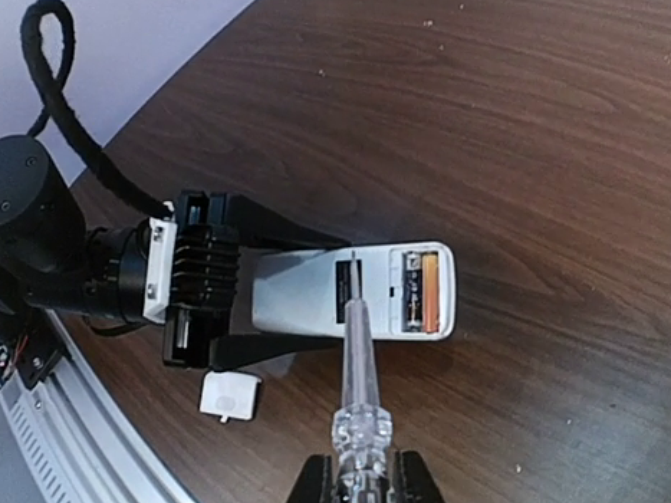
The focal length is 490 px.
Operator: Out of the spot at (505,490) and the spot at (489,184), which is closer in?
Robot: The spot at (505,490)
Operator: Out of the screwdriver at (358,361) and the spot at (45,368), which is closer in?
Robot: The screwdriver at (358,361)
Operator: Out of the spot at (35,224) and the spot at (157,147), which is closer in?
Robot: The spot at (35,224)
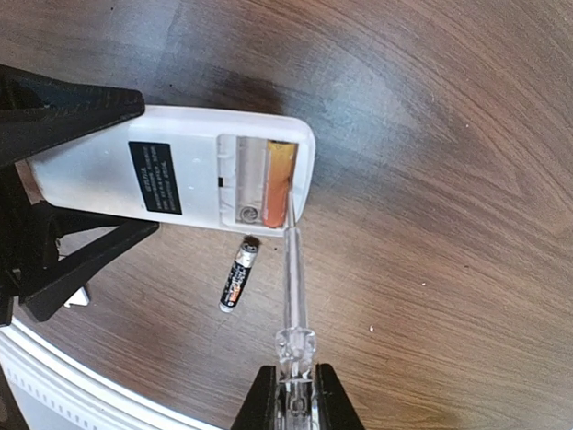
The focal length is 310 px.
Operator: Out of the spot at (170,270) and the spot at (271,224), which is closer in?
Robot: The spot at (271,224)
